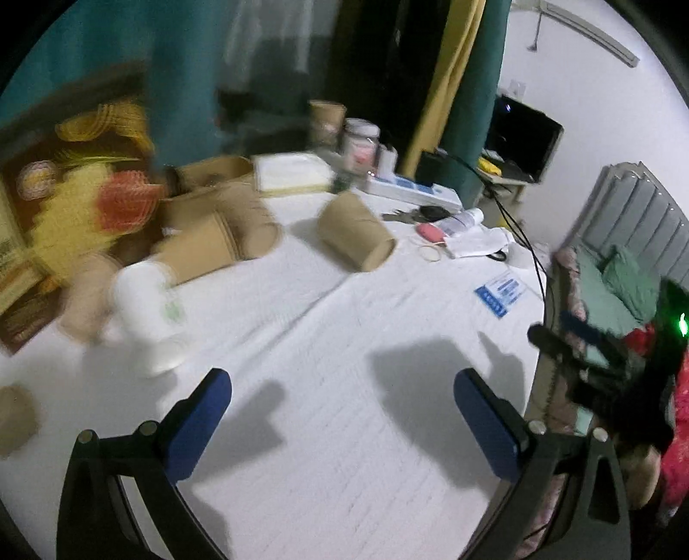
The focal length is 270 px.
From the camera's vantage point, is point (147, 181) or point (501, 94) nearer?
point (147, 181)

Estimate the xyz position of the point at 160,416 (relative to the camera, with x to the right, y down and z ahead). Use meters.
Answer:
(-0.155, 0.105, 0.170)

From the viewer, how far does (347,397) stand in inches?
8.58

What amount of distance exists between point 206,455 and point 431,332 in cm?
25.3

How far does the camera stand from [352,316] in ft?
0.907

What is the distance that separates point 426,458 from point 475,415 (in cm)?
13.9

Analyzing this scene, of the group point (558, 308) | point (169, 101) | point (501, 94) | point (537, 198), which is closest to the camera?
point (169, 101)

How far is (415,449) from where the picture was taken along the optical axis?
0.192 meters

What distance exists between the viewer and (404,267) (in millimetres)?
344

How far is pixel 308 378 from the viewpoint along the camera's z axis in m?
0.224

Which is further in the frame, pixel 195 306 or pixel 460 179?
pixel 460 179

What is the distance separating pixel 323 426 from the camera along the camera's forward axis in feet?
0.646

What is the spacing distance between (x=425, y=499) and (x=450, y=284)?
0.264 meters

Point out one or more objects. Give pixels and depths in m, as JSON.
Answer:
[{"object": "white cup", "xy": [149, 319], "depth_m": 0.171}, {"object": "brown cup", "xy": [355, 237], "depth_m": 0.296}]

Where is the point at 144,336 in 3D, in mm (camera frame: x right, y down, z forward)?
(-155, 33, 165)

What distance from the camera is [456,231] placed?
40.9 centimetres

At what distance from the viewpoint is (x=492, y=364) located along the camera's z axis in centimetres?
26.0

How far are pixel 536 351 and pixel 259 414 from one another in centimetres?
34.5
